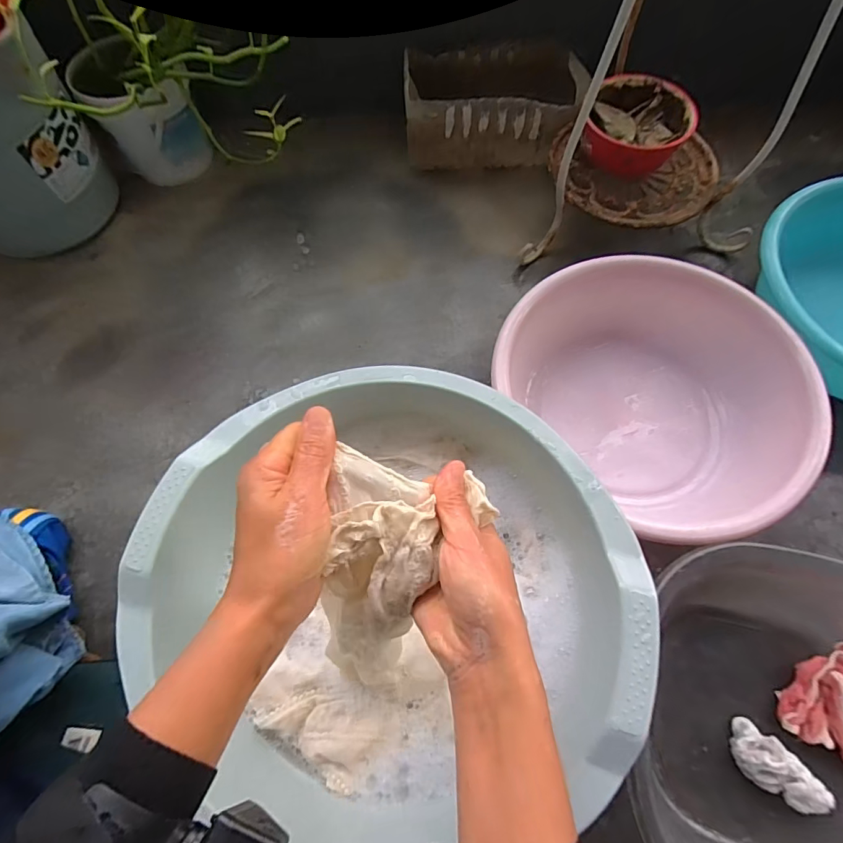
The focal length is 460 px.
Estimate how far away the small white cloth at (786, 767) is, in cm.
41.8
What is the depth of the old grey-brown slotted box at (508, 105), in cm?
72.6
